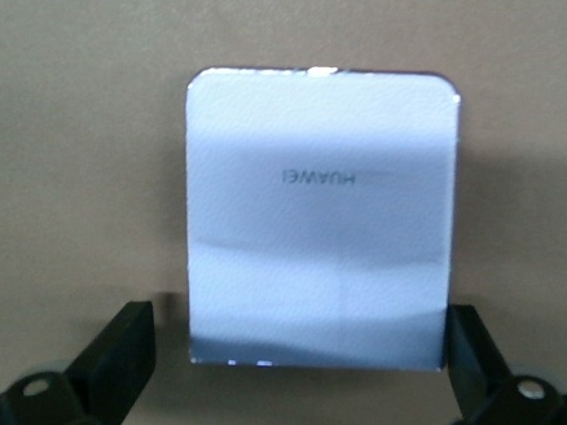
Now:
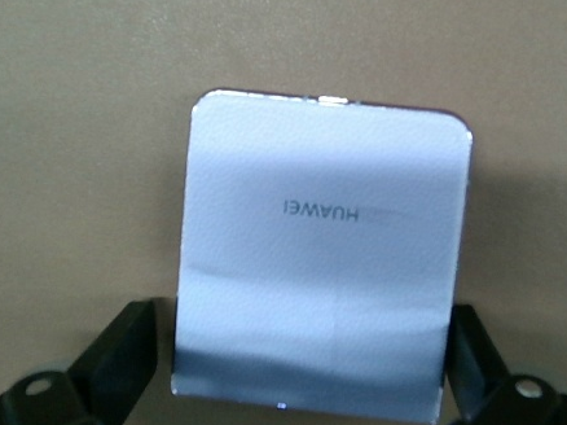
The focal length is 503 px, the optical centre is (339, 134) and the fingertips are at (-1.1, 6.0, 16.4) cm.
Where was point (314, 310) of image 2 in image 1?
[319, 272]
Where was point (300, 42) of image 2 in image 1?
[287, 8]
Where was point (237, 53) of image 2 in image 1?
[225, 19]
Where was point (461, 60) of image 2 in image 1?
[443, 26]
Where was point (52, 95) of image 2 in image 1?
[43, 60]
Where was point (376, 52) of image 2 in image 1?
[360, 18]
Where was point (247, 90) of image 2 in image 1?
[239, 66]
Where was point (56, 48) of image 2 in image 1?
[45, 14]
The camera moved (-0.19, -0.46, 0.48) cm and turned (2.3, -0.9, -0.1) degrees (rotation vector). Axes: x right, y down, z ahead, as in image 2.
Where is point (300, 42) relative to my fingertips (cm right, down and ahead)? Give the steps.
In image 1: (287, 8)
Lens distortion: small
Corrected for the turn = (287, 8) rotated by (-2.3, 0.9, 0.1) degrees = (296, 29)
Parallax in y = 29 − 42 = -13 px
Pixels from centre = 29 − 134 = -105 px
Depth = (focal length × move down − pixels from centre × move ahead) ÷ parallax = (503 × (-0.46) − (-105) × 0.48) ÷ (-13) = (-231.38 − (-50.4)) ÷ (-13) = -180.98 ÷ (-13) = 13.9 cm
Right of the camera = (x − centre x) × depth ÷ focal length = (300 − 339) × 13.9 ÷ 503 = -1.1 cm
Down from the camera = (y − centre y) × depth ÷ focal length = (42 − 134) × 13.9 ÷ 503 = -2.5 cm
Offset = (right, down, depth) − fingertips = (-1.1, -2.5, 13.9) − (-1.1, 6.0, 16.4) = (0.0, -8.5, -2.5) cm
Would closing now pinch that exact spot? no
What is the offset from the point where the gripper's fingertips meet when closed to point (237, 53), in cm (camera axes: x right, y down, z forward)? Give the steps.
In image 1: (225, 19)
Lens distortion: small
Corrected for the turn = (225, 19) rotated by (-2.3, 0.9, 0.1) degrees = (234, 40)
Parallax in y = 40 − 53 = -13 px
Pixels from centre = 40 − 134 = -94 px
Depth = (focal length × move down − pixels from centre × move ahead) ÷ parallax = (503 × (-0.46) − (-94) × 0.48) ÷ (-13) = (-231.38 − (-45.12)) ÷ (-13) = -186.26 ÷ (-13) = 14.3 cm
Right of the camera = (x − centre x) × depth ÷ focal length = (237 − 339) × 14.3 ÷ 503 = -2.9 cm
Down from the camera = (y − centre y) × depth ÷ focal length = (53 − 134) × 14.3 ÷ 503 = -2.3 cm
Offset = (right, down, depth) − fingertips = (-2.9, -2.3, 14.3) − (-1.1, 6.0, 16.4) = (-1.8, -8.3, -2.1) cm
Would closing now pinch that exact spot? no
